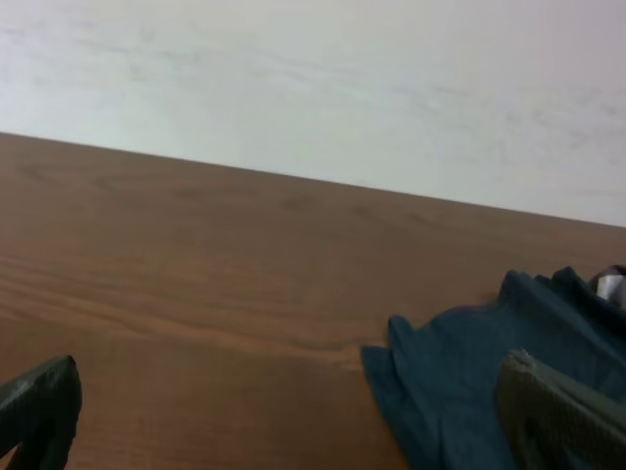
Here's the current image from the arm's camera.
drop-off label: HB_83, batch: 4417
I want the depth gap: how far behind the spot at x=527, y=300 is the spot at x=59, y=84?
I'd say 18.3 centimetres.
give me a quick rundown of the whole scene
A brown wood-grain surface fills most of the view, with a plain white area behind it. A crumpled dark teal cloth sits at the lower right, next to a small shiny, silvery thing at the right edge. Dark gripper fingers poke in from both bottom corners.
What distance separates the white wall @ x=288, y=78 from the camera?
The white wall @ x=288, y=78 sits about 53.9 centimetres away.
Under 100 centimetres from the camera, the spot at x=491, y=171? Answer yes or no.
yes
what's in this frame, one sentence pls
A dark blue-green cloth lies crumpled on a brown wood-grain surface, with dark gripper fingers at the lower corners.
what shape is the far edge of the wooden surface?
It's a straight line that slopes gently down to the right.
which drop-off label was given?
HB_83
